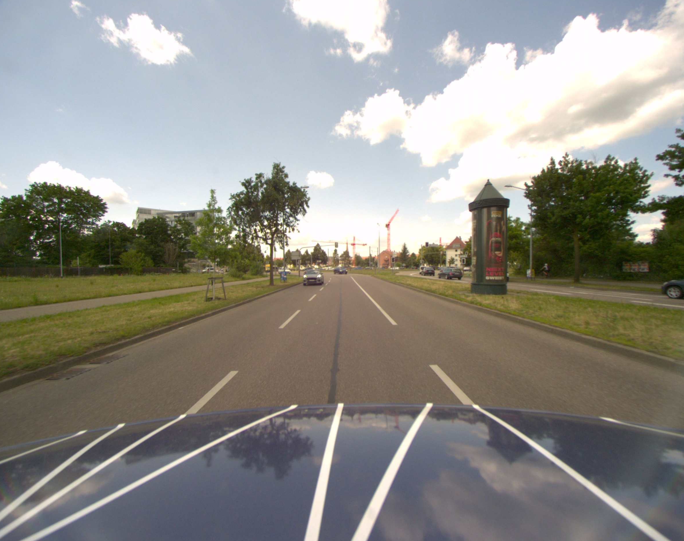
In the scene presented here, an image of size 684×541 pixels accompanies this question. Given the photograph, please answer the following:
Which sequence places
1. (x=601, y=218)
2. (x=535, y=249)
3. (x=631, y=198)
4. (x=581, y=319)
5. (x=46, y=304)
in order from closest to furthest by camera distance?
(x=581, y=319)
(x=46, y=304)
(x=631, y=198)
(x=601, y=218)
(x=535, y=249)

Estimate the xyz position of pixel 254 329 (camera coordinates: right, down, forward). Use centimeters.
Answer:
(-255, 170, 759)

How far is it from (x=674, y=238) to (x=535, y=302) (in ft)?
71.0

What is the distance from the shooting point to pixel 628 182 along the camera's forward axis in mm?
19465

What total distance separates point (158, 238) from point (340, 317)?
7513 centimetres

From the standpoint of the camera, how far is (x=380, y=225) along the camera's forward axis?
51098mm

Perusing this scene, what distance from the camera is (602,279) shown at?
82.6 feet

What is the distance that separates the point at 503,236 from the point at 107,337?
14.3 m

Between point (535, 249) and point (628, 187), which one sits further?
point (535, 249)

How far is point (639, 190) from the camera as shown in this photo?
18.7 metres

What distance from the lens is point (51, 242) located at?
2257 inches

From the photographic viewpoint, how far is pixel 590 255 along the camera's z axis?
26803 mm

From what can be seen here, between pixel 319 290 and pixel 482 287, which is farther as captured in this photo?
pixel 319 290

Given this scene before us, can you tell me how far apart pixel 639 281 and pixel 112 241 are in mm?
100158

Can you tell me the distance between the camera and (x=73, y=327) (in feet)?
24.6

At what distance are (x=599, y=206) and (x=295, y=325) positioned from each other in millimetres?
24660

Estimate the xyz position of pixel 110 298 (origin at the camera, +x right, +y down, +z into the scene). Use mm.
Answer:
(-12578, 1498, 14179)

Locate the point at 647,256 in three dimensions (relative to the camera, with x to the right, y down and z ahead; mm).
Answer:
(25538, -1179, 22092)

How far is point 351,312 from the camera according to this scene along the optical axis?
980 centimetres

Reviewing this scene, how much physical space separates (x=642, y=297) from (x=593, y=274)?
48.1 ft

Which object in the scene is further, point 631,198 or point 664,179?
point 631,198

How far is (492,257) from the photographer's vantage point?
11860mm

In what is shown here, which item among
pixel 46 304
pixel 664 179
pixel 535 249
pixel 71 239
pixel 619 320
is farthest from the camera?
pixel 71 239
